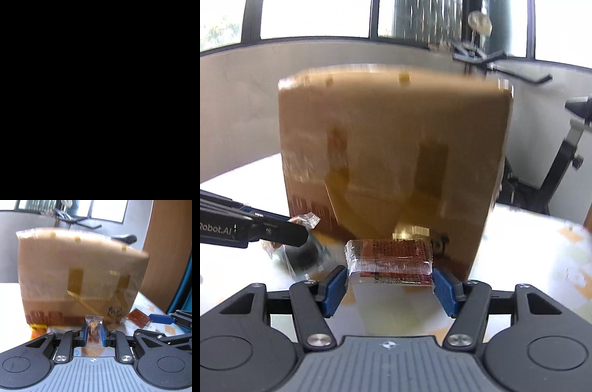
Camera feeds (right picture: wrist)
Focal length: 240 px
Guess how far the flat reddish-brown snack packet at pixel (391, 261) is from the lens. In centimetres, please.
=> 14.1
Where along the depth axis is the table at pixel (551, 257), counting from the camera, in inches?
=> 12.2
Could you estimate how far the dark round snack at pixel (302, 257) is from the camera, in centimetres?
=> 27.8
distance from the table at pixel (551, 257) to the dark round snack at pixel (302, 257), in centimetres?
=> 36.2
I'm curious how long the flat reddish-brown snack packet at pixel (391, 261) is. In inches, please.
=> 2.0
